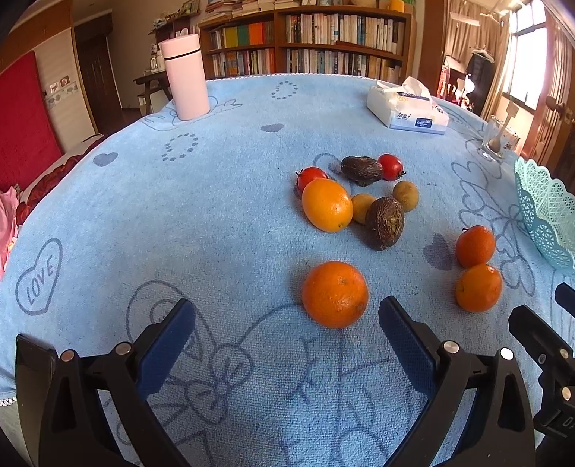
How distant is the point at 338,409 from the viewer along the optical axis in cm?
9.7

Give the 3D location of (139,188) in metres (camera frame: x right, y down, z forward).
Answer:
(-0.155, -0.047, 0.202)

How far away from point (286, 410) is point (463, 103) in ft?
11.802

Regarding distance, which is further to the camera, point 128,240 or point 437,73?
point 437,73

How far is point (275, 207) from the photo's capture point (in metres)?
0.195

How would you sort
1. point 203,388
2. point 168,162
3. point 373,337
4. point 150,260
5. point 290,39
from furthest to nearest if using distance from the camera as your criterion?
point 290,39 > point 168,162 > point 150,260 > point 373,337 > point 203,388

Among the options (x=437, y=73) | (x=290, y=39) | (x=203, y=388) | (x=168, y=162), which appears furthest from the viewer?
(x=290, y=39)

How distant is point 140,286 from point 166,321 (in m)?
0.084

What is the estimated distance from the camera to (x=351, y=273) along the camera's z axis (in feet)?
0.406

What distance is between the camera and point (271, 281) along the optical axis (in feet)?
0.496

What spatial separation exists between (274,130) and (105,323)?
28.3 centimetres

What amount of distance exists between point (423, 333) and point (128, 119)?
4.180 metres

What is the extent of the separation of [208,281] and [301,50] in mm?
1537

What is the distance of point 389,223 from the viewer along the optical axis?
14.9 centimetres

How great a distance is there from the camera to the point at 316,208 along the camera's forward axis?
6.44 inches

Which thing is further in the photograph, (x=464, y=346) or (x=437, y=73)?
(x=437, y=73)

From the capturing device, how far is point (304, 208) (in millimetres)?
173

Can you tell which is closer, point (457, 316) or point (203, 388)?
point (203, 388)

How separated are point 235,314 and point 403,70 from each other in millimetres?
1277

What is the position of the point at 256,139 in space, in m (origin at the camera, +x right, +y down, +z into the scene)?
(-0.038, -0.116, 0.266)

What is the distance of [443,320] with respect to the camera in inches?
4.97

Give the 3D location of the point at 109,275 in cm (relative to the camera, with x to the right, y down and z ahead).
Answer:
(-14.3, 3.4, 14.2)

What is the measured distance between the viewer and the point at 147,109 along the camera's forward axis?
219.6cm
